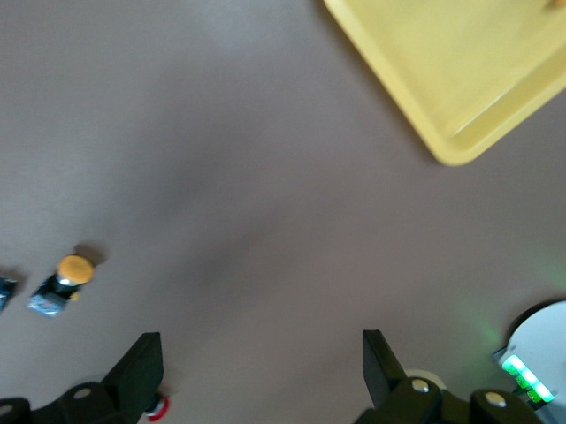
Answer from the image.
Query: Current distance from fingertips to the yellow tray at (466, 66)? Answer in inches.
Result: 14.3 inches
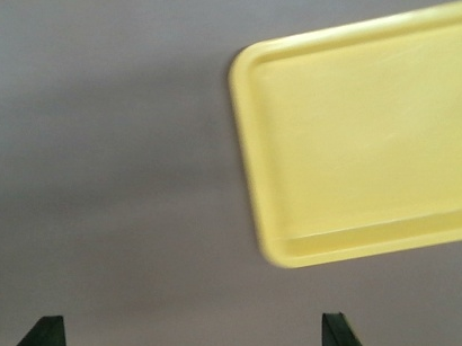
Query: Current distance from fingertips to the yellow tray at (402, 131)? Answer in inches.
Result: 16.0 inches
